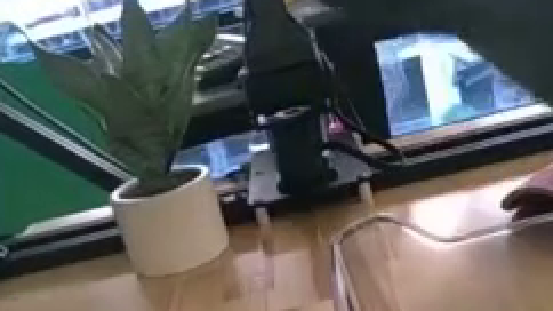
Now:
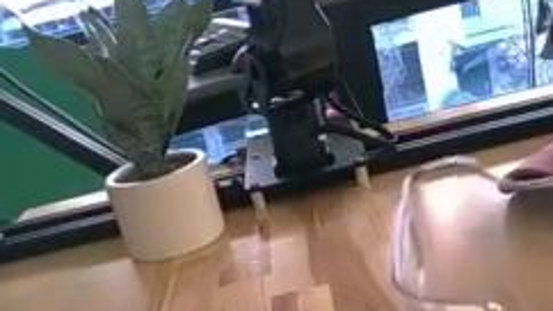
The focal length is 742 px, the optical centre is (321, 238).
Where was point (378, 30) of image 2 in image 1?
[381, 45]
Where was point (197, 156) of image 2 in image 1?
[201, 172]
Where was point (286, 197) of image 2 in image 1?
[290, 213]
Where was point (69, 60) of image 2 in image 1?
[74, 76]
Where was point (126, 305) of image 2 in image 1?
out of view
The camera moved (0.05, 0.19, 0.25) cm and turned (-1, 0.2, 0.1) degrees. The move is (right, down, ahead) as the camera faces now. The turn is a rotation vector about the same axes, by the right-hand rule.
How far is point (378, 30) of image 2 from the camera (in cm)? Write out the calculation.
In image 1: (381, 45)
Lens distortion: small
Without the rotation = (381, 45) rotated by (1, -0.2, -0.1) degrees = (378, 31)
Parallax in y = 31 - 30 = 1 px, too small to triangulate
Estimated depth: about 121.2 cm
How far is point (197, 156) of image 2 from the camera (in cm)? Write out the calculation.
In image 1: (201, 172)
Lens distortion: small
Without the rotation = (201, 172) rotated by (1, -0.2, -0.1) degrees = (198, 159)
Parallax in y = 159 - 156 = 3 px, too small to triangulate
Estimated depth: about 71.4 cm
